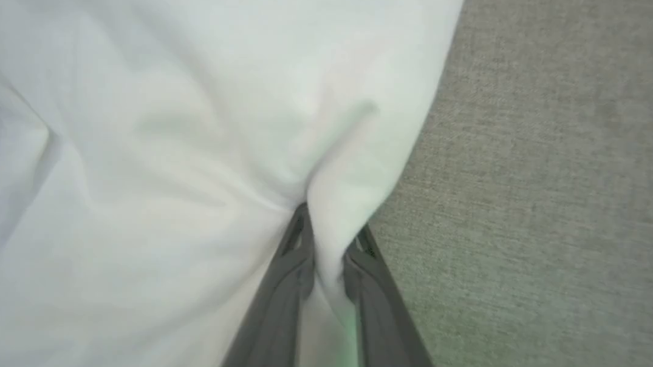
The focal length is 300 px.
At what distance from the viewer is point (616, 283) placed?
9.7cm

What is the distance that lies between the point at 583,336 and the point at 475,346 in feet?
0.112

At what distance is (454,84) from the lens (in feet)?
0.372

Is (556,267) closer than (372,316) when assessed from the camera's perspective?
No

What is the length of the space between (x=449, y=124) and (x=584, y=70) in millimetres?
51

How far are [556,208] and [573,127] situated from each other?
3.0 cm

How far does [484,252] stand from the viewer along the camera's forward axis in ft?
0.341

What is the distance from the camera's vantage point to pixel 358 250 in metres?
0.084

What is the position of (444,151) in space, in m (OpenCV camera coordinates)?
(0.043, -0.011, 0.110)

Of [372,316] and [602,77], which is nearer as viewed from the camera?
[372,316]

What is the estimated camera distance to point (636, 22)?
0.108 metres

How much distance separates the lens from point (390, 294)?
0.069 m

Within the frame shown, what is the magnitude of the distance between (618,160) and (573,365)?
70 mm

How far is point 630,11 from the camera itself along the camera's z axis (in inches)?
4.30

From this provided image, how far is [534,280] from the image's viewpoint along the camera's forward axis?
0.101 meters

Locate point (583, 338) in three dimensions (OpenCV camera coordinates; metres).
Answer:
(0.084, 0.050, 0.097)

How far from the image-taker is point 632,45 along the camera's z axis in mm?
107

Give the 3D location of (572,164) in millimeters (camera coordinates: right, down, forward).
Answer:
(84, -6, 104)

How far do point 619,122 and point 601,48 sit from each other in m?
0.028
